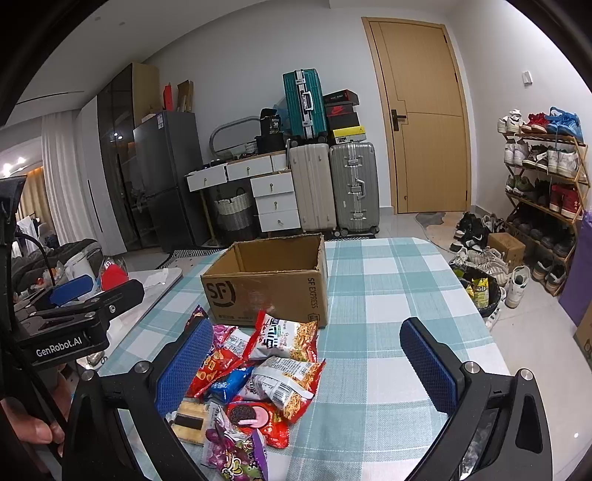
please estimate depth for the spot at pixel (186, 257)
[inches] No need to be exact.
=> 87 inches
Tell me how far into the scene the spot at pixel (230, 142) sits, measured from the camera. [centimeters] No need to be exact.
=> 225 centimeters
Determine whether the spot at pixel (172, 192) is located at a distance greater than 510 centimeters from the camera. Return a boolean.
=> False
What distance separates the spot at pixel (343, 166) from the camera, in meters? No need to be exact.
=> 1.77 meters
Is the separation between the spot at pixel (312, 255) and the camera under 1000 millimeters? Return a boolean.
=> True
